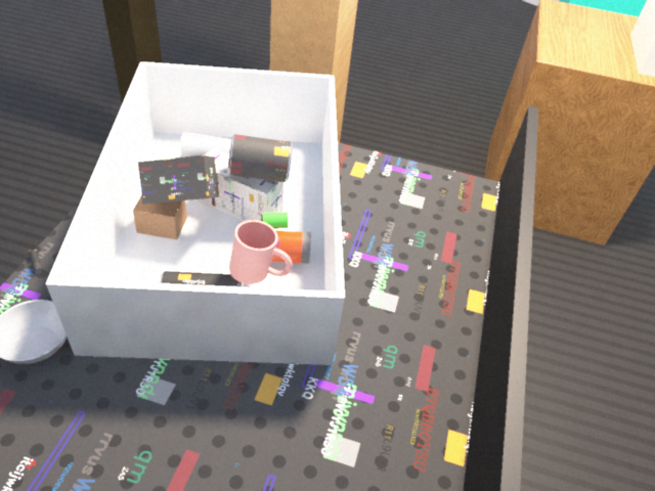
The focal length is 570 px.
Operator: Distance between the cylinder at (276, 220) and the bowl at (28, 332) please
A rough figure will do.
Robot: 441 millimetres.
Operator: In this photo, does the box at (160, 218) lie less than 700 millimetres from the point the shot was taken from?
Robot: No.
Operator: What's the distance from my viewpoint to the bowl at (28, 332)? A rough figure will do.
Robot: 896 millimetres.
Operator: Tell me how far into the scene the mug at (255, 260) sits, measured from the camera. A rough figure will do.
Robot: 904 millimetres.
Operator: I'd like the distance from the camera to the cylinder at (276, 220). A rough figure will do.
Robot: 1026 millimetres.
Operator: Which sits in front relative to the camera, pixel (584, 430) or pixel (34, 309)?
Robot: Pixel (34, 309).
Operator: Is the separation between pixel (172, 253) and the camera under 2000 millimetres?
Robot: Yes.
Operator: Pixel (279, 197) vs pixel (610, 202), which is nearer the lens?
Robot: Pixel (279, 197).
